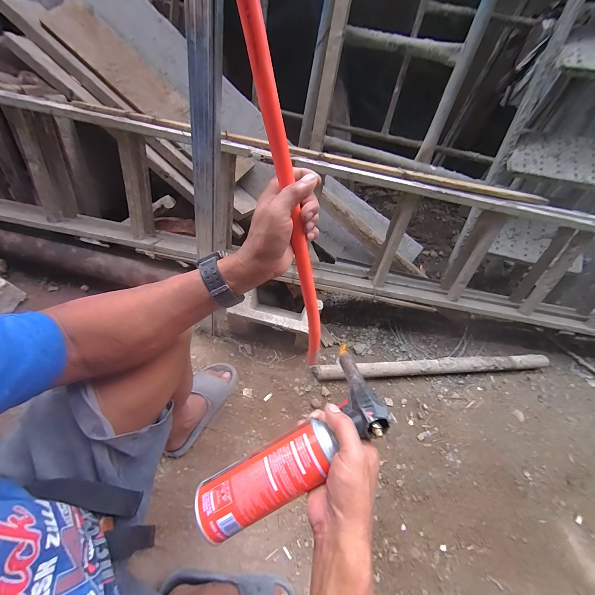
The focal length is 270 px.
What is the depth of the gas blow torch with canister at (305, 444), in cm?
32.8
